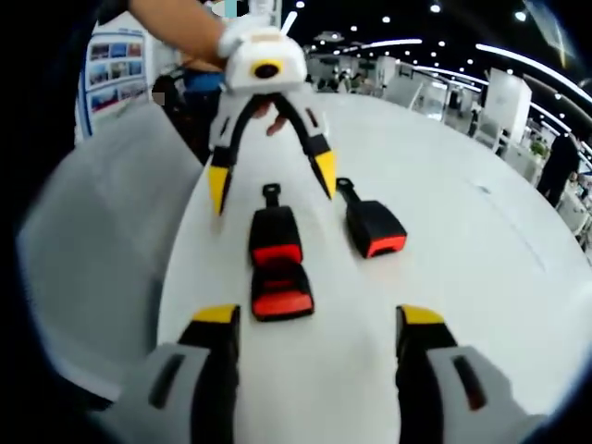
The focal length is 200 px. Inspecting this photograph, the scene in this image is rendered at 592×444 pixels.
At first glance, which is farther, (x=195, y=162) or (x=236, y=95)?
(x=195, y=162)

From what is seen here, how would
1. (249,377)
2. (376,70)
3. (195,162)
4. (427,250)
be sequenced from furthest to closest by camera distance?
(376,70) → (195,162) → (427,250) → (249,377)

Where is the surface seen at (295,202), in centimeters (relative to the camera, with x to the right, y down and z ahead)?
(-1.5, -3.0, 27.0)

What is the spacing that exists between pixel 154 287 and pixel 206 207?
0.464 ft

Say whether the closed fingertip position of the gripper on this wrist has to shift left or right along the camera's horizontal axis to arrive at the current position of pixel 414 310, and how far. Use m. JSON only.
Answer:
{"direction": "right", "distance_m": 0.058}

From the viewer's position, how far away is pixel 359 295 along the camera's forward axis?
16.8 cm

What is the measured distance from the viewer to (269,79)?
0.142 m

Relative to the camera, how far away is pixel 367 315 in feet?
0.500

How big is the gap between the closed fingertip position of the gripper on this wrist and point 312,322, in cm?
3.4

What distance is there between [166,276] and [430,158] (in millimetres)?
577

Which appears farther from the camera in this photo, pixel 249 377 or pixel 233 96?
pixel 233 96

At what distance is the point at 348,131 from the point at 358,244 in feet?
1.422

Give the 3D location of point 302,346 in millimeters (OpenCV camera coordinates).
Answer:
(-3, 99, 135)

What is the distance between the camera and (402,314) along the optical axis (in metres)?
0.090

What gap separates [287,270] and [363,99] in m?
1.504

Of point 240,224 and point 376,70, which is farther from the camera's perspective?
point 376,70

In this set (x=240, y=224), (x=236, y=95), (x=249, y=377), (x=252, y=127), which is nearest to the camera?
(x=249, y=377)

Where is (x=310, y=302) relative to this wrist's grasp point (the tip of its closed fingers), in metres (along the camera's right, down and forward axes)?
(-0.001, -0.001, 0.017)

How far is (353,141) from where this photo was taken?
0.460 meters

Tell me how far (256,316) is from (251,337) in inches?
0.88

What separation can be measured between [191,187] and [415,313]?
387 millimetres

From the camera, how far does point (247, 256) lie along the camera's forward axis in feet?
0.665

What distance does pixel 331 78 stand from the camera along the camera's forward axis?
4555mm

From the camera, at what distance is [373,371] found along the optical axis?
11.5cm

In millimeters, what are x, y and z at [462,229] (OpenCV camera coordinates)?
(233, 10, 223)

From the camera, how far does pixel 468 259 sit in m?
0.185

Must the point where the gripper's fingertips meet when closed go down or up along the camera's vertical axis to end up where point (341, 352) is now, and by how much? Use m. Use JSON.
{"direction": "down", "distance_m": 0.042}
